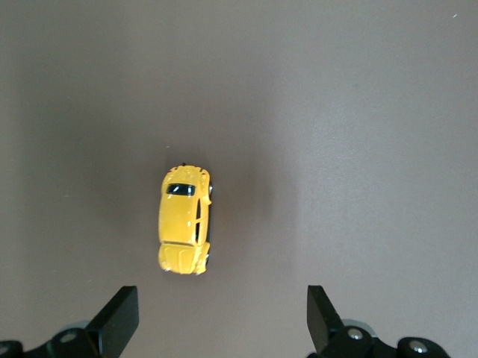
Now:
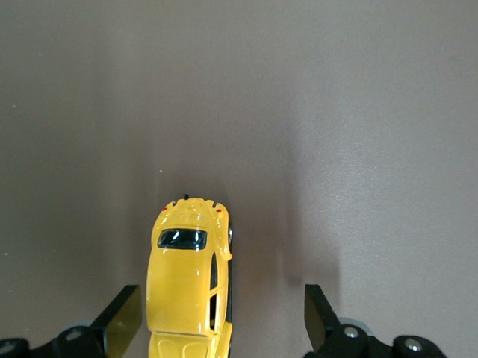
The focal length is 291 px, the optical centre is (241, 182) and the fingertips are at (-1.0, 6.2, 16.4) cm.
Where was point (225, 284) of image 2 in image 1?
[206, 218]
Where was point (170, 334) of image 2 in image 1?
[172, 244]
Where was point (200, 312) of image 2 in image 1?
[189, 230]
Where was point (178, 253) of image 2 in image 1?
[177, 198]
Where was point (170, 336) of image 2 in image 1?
[172, 246]
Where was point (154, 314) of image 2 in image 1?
[163, 232]
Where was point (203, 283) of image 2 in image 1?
[192, 215]
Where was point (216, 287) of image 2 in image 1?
[199, 218]
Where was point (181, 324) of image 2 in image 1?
[178, 237]
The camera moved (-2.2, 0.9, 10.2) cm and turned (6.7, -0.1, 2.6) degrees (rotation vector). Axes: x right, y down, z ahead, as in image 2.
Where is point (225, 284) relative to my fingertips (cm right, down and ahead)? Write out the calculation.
Same point in image 1: (206, 218)
Lens distortion: small
With the camera's turn undone = (206, 218) rotated by (-6.7, 0.1, -2.6) degrees = (208, 255)
Parallax in y = 255 − 284 = -29 px
Pixels from centre = 255 − 182 = 73 px
Depth = (focal length × move down − pixels from centre × move ahead) ÷ parallax = (291 × 0.9 − 73 × 10.2) ÷ (-29) = (261.9 − 744.6) ÷ (-29) = -482.7 ÷ (-29) = 16.6 cm
Right of the camera = (x − centre x) × depth ÷ focal length = (225 − 241) × 16.6 ÷ 291 = -0.9 cm
Down from the camera = (y − centre y) × depth ÷ focal length = (284 − 182) × 16.6 ÷ 291 = 5.8 cm
Offset = (right, down, depth) − fingertips = (-0.9, 5.8, 16.6) − (-1.0, 6.2, 16.4) = (0.1, -0.4, 0.2) cm
Would the fingertips close on that exact spot? yes
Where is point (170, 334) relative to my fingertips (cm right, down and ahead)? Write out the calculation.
Same point in image 1: (172, 244)
Lens distortion: small
With the camera's turn undone = (172, 244) rotated by (-6.7, 0.1, -2.6) degrees = (174, 284)
Parallax in y = 284 − 334 = -50 px
Pixels from centre = 284 − 182 = 102 px
Depth = (focal length × move down − pixels from centre × move ahead) ÷ parallax = (291 × 0.9 − 102 × 10.2) ÷ (-50) = (261.9 − 1040.4) ÷ (-50) = -778.5 ÷ (-50) = 15.6 cm
Right of the camera ≈ -3.8 cm
Down from the camera ≈ 8.3 cm
Offset = (right, down, depth) − fingertips = (-3.8, 8.3, 15.6) − (-1.0, 6.2, 16.4) = (-2.8, 2.1, -0.8) cm
Would the fingertips close on that exact spot? no
